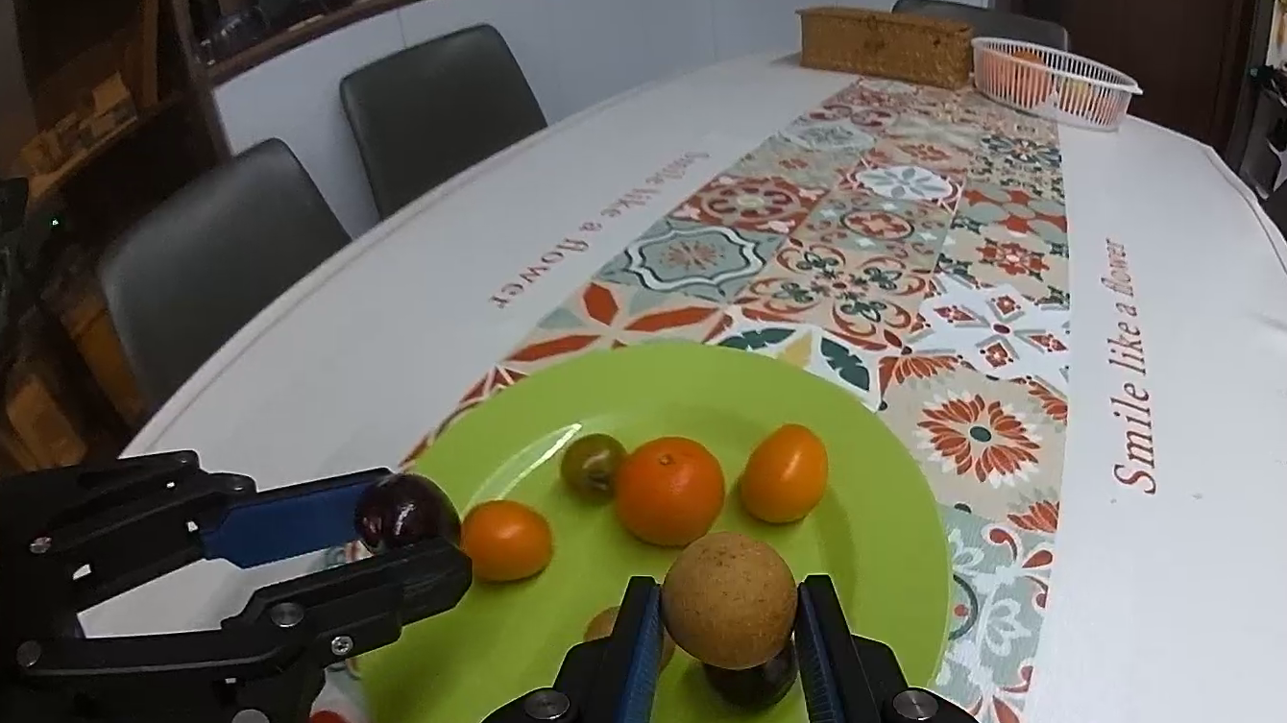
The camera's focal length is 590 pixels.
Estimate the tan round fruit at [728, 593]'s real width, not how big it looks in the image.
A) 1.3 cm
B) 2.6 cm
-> B)
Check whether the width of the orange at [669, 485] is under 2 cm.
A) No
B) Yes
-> A)
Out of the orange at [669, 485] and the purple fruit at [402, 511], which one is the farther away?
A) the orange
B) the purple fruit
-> A)
